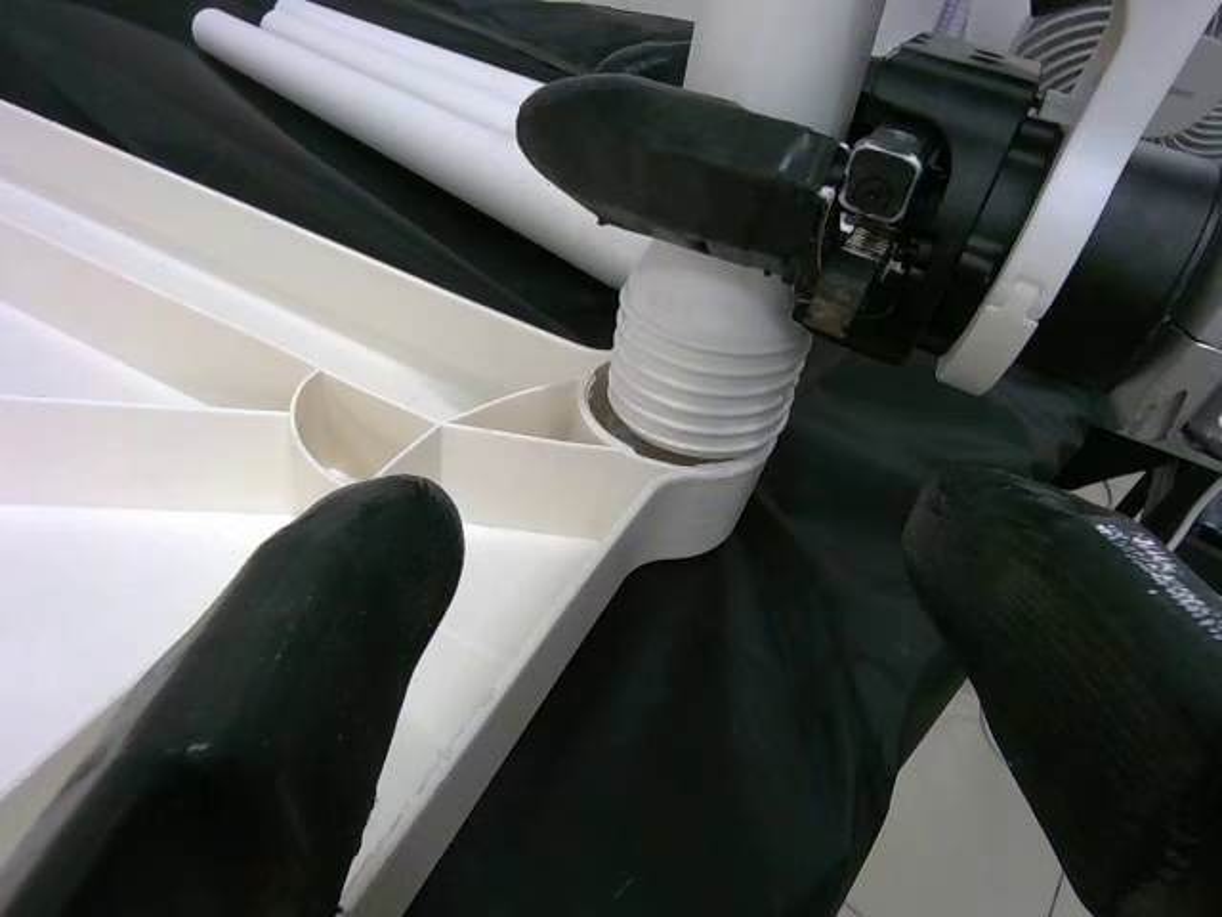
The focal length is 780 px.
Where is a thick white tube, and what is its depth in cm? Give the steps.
Position in the image: (464, 157)
Edges: (402, 163), (435, 107)
Size in the image = sqrt((435 - 402)^2 + (163 - 107)^2) = 65 px
Actual size: about 2.8 cm
Depth = focal length * actual size / size in the image = 780 * 2.8 / 65 = 33.6 cm
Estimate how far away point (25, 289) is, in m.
0.231
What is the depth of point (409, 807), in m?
0.133
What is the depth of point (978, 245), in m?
0.134
